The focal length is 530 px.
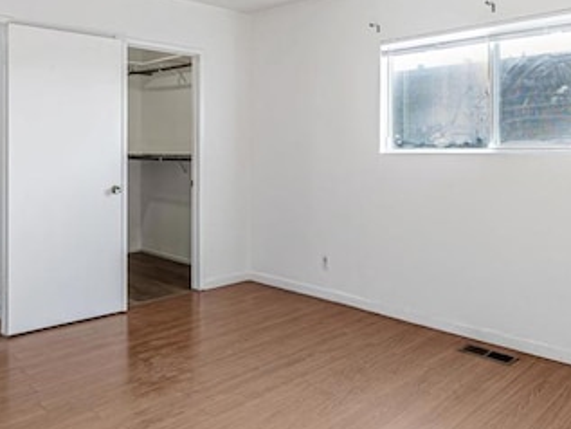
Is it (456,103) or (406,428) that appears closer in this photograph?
(406,428)

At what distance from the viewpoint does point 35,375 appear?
329 centimetres

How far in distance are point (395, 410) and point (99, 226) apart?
272 centimetres

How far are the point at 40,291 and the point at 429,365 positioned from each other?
2.80 meters

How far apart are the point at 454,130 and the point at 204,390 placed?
7.76 feet

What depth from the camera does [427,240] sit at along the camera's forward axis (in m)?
3.83

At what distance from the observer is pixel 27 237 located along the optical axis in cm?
398

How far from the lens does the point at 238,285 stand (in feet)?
17.1

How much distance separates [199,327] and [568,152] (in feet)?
9.23

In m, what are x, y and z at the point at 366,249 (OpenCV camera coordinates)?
(0.67, 0.27, 4.29)

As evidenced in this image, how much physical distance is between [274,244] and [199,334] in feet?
4.73

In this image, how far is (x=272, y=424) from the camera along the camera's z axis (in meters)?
2.62

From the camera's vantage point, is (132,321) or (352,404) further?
(132,321)

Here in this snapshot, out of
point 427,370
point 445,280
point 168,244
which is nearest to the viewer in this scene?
point 427,370

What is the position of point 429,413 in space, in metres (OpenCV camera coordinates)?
(0.72, 0.97, 2.65)

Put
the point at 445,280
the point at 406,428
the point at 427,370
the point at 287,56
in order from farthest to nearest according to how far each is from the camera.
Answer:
the point at 287,56 > the point at 445,280 > the point at 427,370 > the point at 406,428

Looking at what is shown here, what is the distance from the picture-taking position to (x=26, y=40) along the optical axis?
379 cm

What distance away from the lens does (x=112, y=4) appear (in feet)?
13.8

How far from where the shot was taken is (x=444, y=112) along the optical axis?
3752 mm

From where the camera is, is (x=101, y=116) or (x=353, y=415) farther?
(x=101, y=116)

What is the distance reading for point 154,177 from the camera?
22.1ft

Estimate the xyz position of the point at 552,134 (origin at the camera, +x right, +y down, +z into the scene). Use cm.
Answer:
(168, -51, 315)

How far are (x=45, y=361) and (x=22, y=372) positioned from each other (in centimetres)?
17
